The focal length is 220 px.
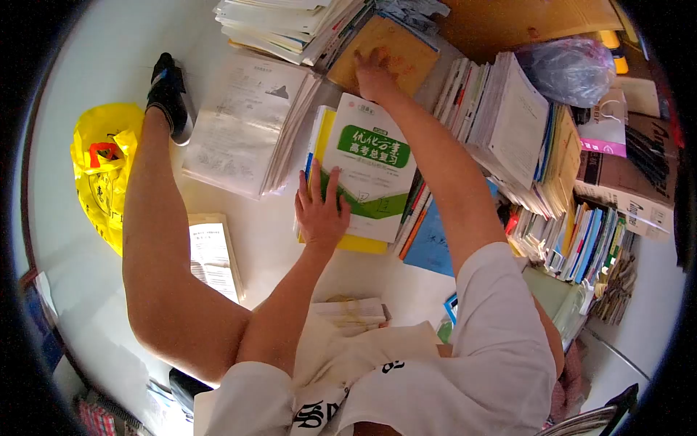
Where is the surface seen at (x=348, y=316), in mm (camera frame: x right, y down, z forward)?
(-12, 264, 551)

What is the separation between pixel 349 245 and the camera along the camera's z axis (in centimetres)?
49.8

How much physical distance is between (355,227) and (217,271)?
384 mm

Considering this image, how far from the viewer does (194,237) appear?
448mm

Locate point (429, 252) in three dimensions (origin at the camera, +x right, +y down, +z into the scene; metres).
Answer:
(0.193, 0.090, 0.539)

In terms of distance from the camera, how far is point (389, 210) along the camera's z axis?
50.8 cm

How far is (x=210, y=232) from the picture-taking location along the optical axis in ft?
1.506

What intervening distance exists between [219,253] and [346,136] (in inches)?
16.26

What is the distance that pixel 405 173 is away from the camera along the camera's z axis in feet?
1.656

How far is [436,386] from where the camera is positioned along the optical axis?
0.592 ft

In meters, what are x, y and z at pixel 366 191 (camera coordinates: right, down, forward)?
(0.030, -0.056, 0.484)

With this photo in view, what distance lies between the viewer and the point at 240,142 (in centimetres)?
38.1

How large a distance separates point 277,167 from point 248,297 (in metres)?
0.369

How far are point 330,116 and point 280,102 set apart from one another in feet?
0.356

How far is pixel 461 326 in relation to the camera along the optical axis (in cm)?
22.9

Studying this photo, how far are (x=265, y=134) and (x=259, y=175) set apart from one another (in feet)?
0.267

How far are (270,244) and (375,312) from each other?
13.34 inches

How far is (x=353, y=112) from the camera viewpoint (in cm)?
43.6
